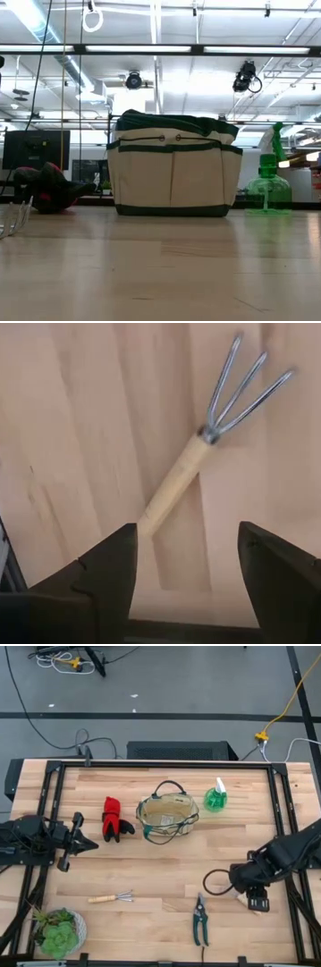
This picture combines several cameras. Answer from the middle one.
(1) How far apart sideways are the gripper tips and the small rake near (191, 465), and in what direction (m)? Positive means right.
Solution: 0.008
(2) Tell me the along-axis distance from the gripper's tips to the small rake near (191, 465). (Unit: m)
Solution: 0.091
